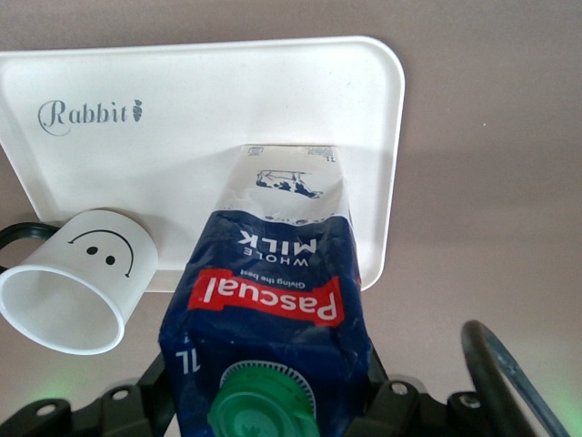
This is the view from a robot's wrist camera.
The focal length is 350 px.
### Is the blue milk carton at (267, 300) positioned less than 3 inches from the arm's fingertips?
Yep

